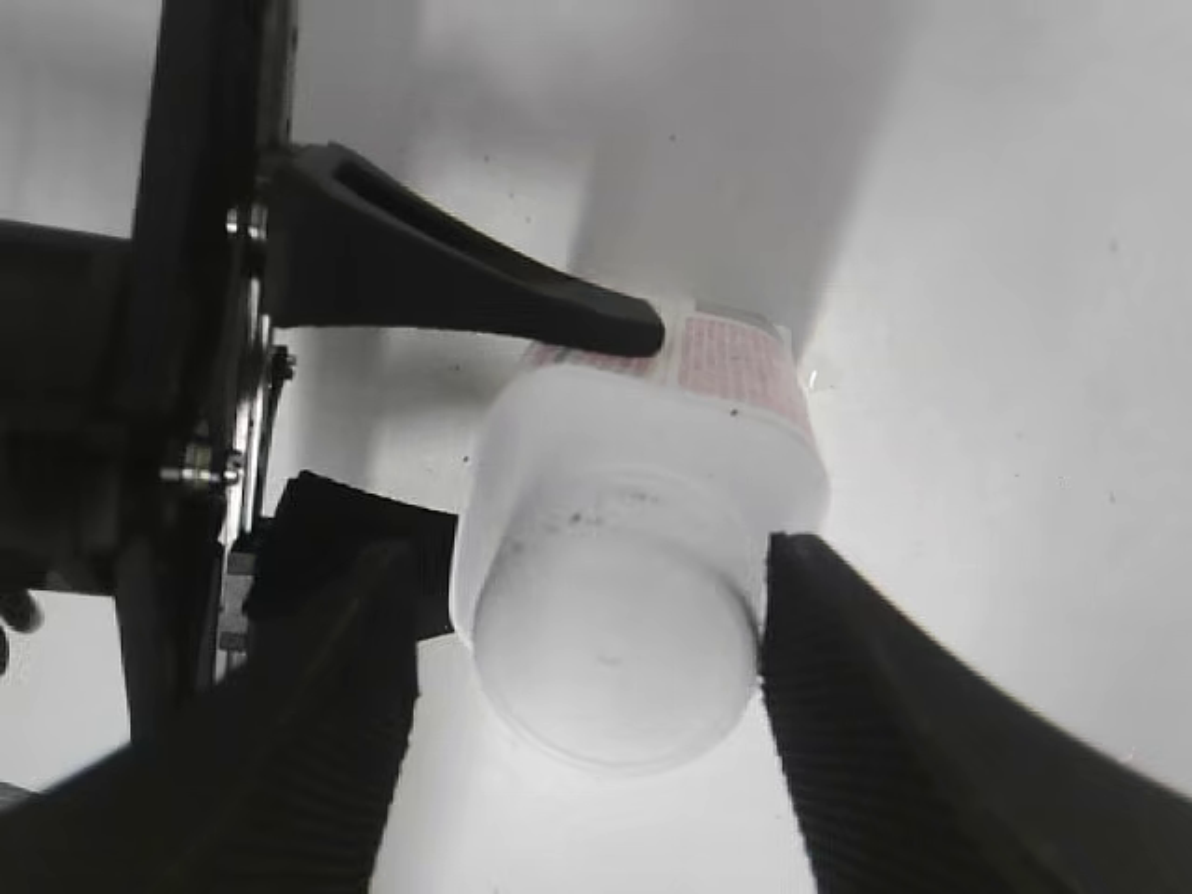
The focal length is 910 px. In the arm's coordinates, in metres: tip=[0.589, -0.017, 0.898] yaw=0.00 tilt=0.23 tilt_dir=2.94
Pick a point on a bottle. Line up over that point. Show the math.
Bottle: pixel (636, 485)
Going straight down, the gripper lands at: (591, 605)
Error right in the picture ≈ 0.003 m
Error up in the picture ≈ 0.011 m
Picture right, in the arm's axes = (cos(yaw), sin(yaw)) = (cos(0.00), sin(0.00)) = (1.000, 0.000)
Picture up, in the arm's axes = (-sin(yaw), cos(yaw)) = (0.000, 1.000)
Move = error right × picture right + error up × picture up = 0.003 × (1.000, 0.000) + 0.011 × (0.000, 1.000) = (0.003, 0.011) m
Target = tip + move = (0.589, -0.017) + (0.003, 0.011) = (0.592, -0.006) m
Length of the move = √(0.003² + 0.011²) = 0.011 m
Lined up already (within 0.02 m)? 0.011 < 0.02, so yes
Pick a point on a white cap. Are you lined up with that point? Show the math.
White cap: pixel (615, 641)
Going straight down, the gripper lands at: (591, 605)
Error right in the picture ≈ 0.003 m
Error up in the picture ≈ -0.004 m
Picture right, in the arm's axes = (cos(yaw), sin(yaw)) = (cos(0.00), sin(0.00)) = (1.000, 0.000)
Picture up, in the arm's axes = (-sin(yaw), cos(yaw)) = (0.000, 1.000)
Move = error right × picture right + error up × picture up = 0.003 × (1.000, 0.000) + (-0.004) × (0.000, 1.000) = (0.003, -0.004) m
Target = tip + move = (0.589, -0.017) + (0.003, -0.004) = (0.592, -0.021) m
Length of the move = √(0.003² + (-0.004)²) = 0.005 m
Lined up (within 0.02 m)? 0.005 < 0.02, so yes
